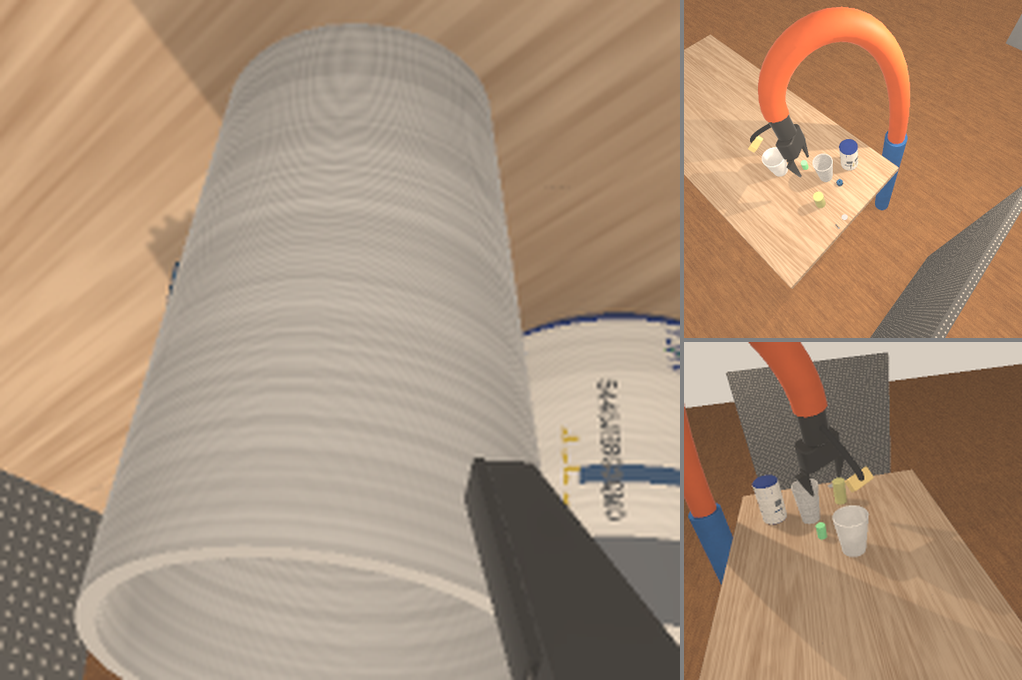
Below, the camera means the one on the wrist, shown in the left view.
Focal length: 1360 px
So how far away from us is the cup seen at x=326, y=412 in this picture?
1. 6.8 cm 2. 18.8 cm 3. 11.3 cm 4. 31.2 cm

2

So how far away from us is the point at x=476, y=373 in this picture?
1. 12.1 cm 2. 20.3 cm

2

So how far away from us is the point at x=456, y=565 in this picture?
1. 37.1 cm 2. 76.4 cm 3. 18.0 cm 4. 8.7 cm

3

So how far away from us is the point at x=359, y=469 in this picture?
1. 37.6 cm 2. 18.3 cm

2

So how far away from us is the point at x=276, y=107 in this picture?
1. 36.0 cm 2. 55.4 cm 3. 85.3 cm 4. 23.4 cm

4

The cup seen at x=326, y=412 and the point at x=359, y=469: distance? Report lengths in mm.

10 mm

